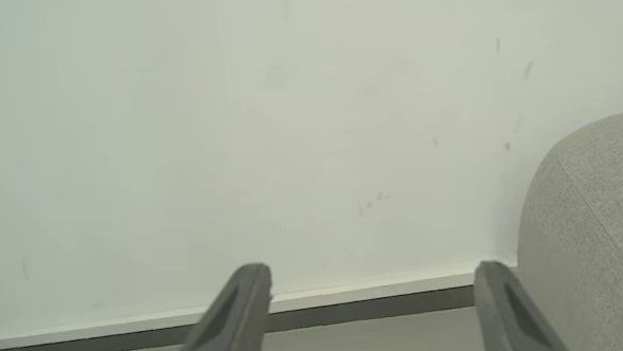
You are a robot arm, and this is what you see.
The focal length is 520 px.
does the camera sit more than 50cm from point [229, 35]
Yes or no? Yes
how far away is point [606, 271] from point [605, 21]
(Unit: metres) Approx. 0.371m
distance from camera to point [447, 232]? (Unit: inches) Approx. 28.2in
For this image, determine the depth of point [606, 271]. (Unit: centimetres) Approx. 32.7cm
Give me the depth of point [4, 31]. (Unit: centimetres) Approx. 71.0cm
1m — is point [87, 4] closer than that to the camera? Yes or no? Yes
